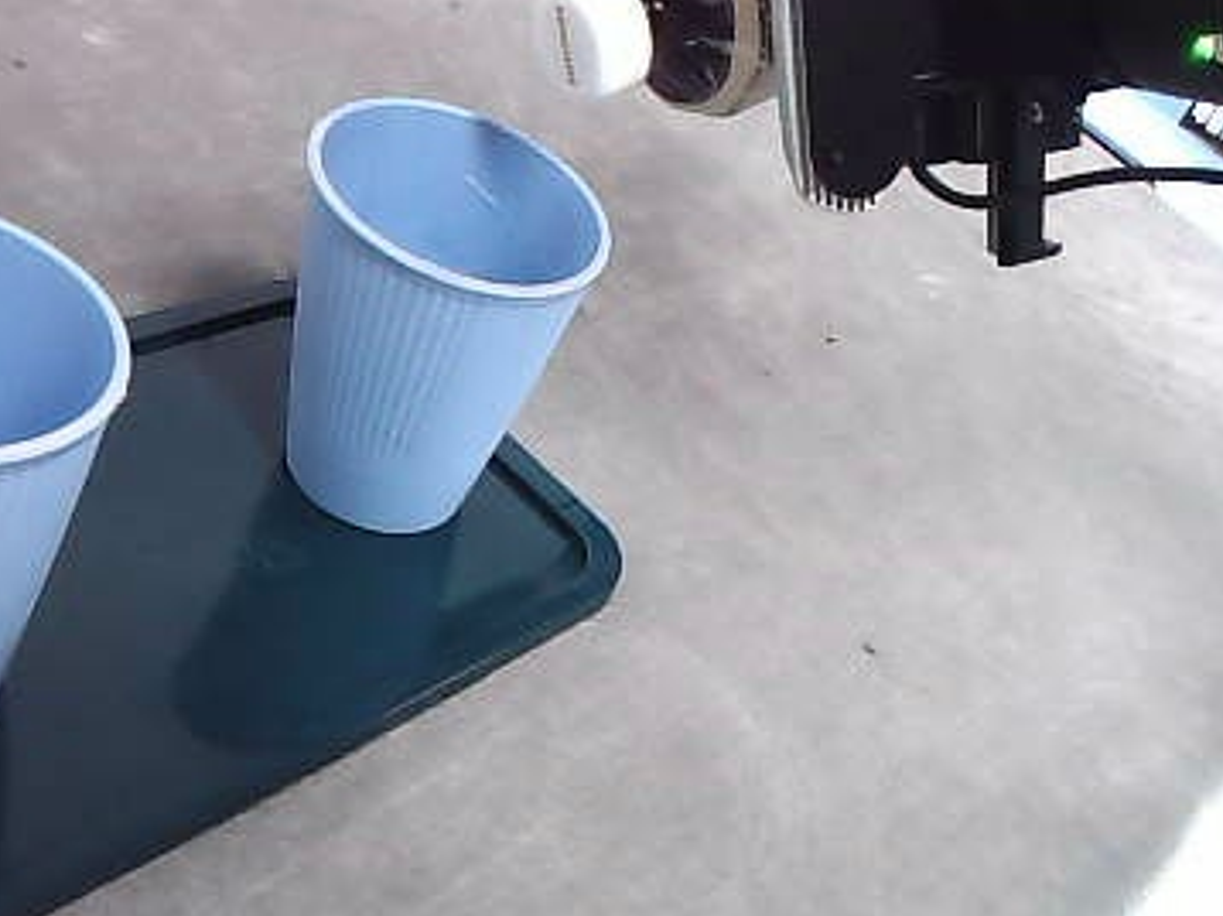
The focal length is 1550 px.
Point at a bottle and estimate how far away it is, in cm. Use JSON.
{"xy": [674, 18], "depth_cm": 35.8}
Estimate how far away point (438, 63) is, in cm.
68.6
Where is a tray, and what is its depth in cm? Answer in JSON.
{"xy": [227, 640], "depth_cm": 42.6}
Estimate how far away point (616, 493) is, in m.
0.549
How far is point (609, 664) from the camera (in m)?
0.492
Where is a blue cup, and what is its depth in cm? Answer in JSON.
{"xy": [459, 322], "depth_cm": 41.0}
